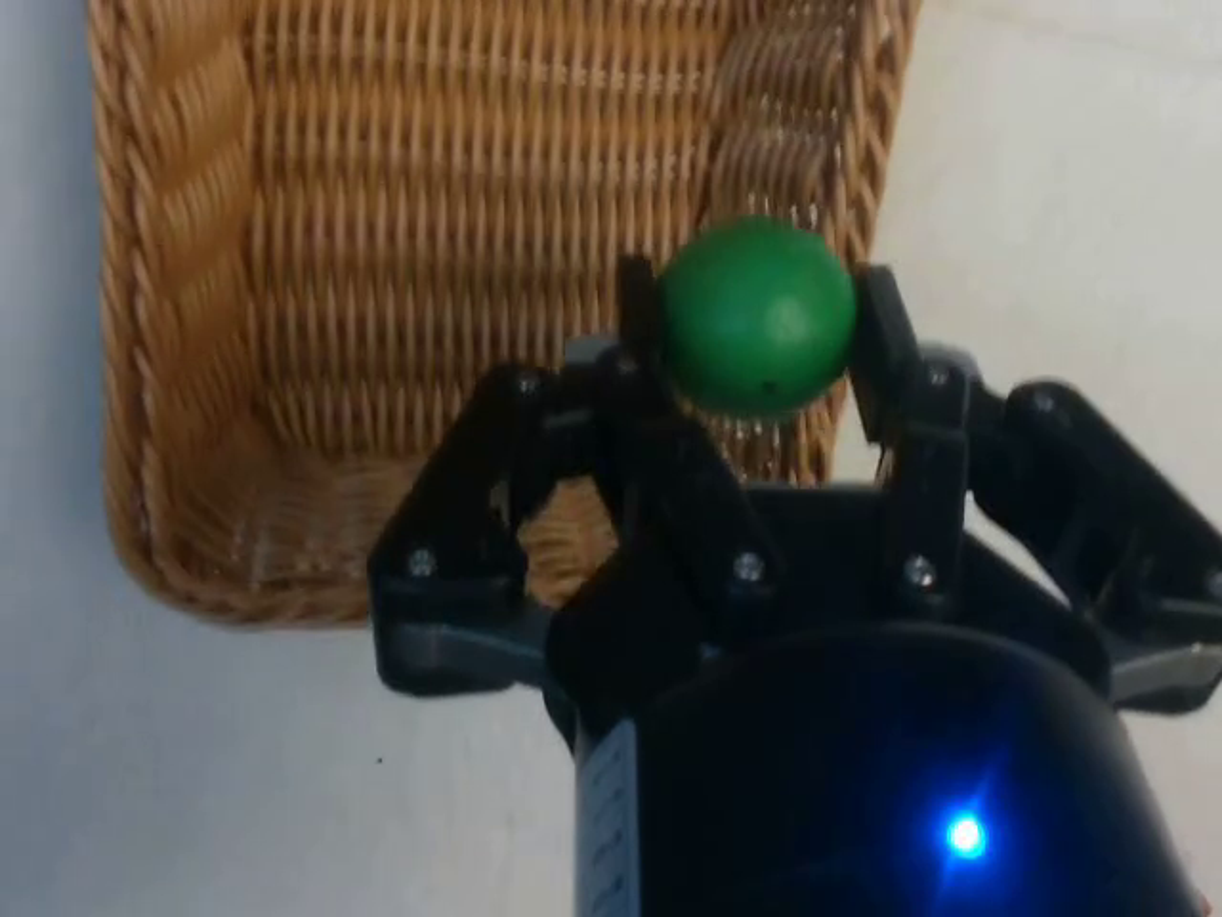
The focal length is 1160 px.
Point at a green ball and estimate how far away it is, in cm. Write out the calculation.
Position in the image: (760, 306)
Opposite edges: (758, 216), (758, 415)
Size in the image = 415 - 216 = 199 px
Real size ≈ 3.8 cm
Depth = focal length · real size / size in the image = 1160 · 3.8 / 199 = 22.2 cm
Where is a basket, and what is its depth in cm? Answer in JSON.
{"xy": [371, 201], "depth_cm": 32.1}
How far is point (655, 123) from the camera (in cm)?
32.8
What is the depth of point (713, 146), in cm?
33.4
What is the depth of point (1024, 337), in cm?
39.1
